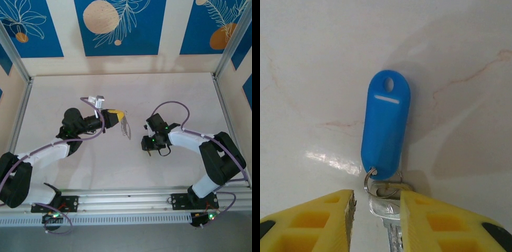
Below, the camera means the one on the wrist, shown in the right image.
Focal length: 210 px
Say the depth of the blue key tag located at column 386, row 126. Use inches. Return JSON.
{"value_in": 3.4}
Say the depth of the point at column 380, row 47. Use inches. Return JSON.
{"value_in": 3.6}
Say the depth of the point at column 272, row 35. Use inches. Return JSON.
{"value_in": 4.0}
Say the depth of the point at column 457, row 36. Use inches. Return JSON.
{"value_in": 3.3}
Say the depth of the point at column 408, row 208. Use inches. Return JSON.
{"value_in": 3.0}
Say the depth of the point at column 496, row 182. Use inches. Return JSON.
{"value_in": 3.6}
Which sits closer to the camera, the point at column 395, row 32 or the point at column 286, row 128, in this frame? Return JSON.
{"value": "point at column 395, row 32"}
